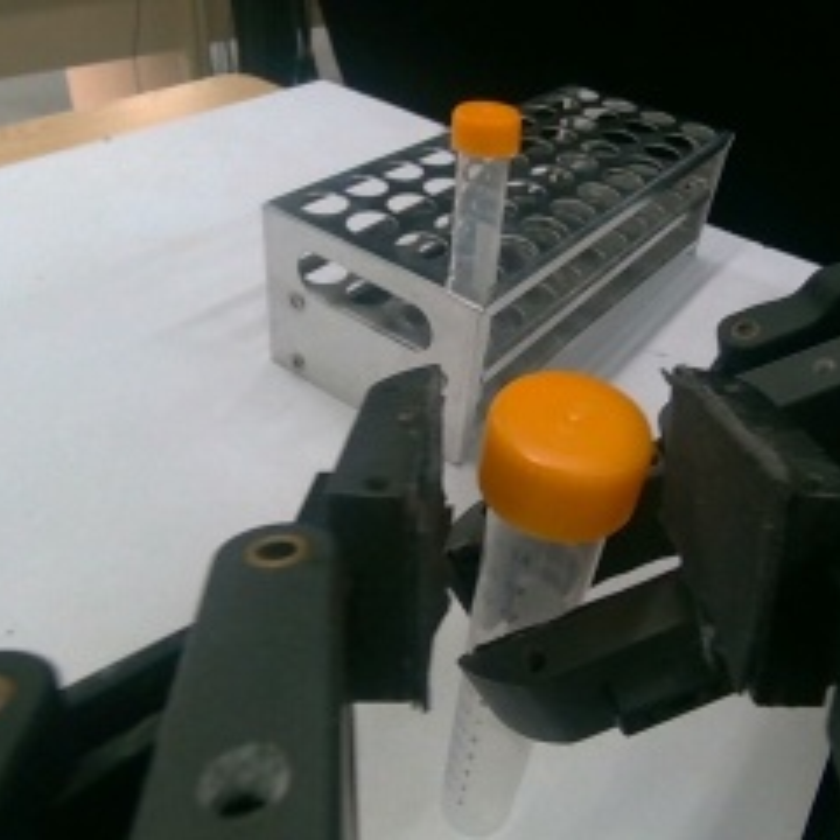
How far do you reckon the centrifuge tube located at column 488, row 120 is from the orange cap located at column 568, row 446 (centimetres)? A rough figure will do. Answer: 17 centimetres
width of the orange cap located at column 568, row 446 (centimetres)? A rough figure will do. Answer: 2 centimetres
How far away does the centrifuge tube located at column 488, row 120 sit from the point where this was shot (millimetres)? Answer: 228 millimetres
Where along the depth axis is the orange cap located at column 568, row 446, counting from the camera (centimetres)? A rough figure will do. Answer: 9 centimetres
